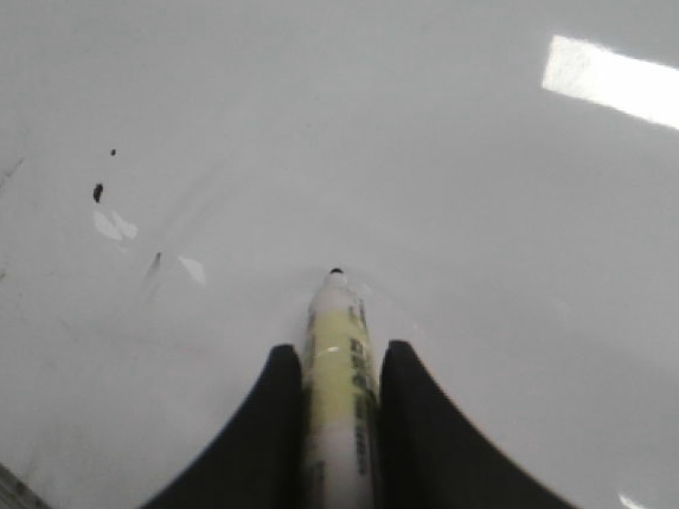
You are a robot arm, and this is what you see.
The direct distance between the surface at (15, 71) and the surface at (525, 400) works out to 23.3 centimeters.
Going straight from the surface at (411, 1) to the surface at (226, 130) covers 7.9 centimeters.
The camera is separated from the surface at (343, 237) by 19.4 centimeters.
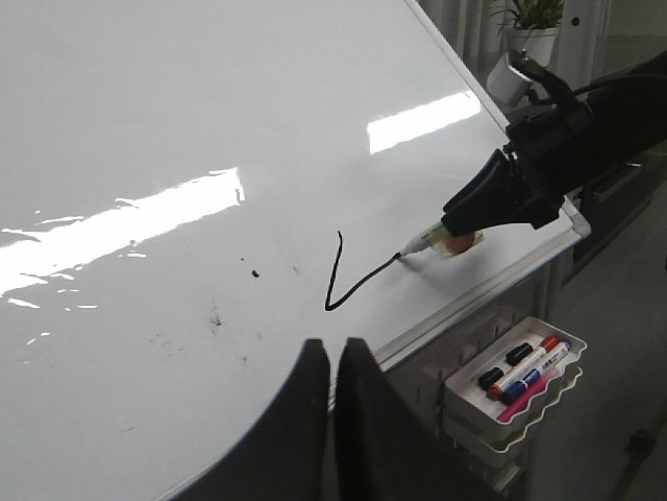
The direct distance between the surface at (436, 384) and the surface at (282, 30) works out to 43.7 centimeters.
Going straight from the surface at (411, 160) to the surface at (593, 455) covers 123.0 centimeters.
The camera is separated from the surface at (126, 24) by 47.7 centimeters.
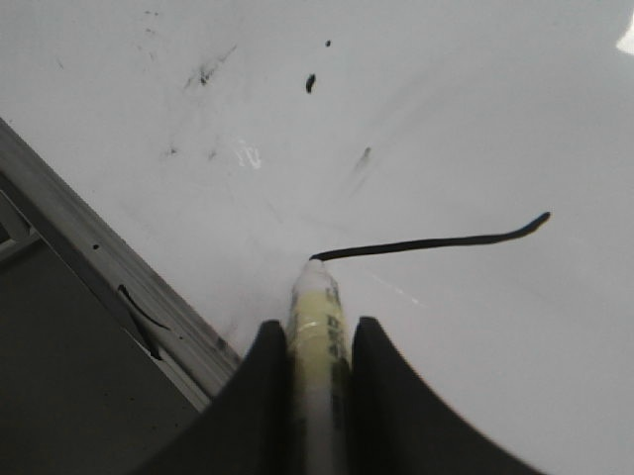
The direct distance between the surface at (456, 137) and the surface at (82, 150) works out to 17.1 centimeters.
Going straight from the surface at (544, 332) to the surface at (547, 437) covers 3.2 centimeters.
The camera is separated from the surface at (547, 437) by 14.9 centimeters.
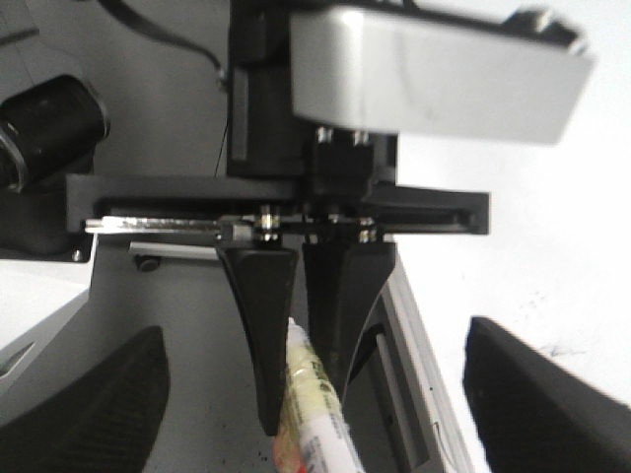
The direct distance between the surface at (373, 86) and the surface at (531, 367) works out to 6.2 centimeters.
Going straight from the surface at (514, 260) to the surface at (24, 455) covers 38.7 centimeters.
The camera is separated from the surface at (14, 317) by 42.9 centimeters.
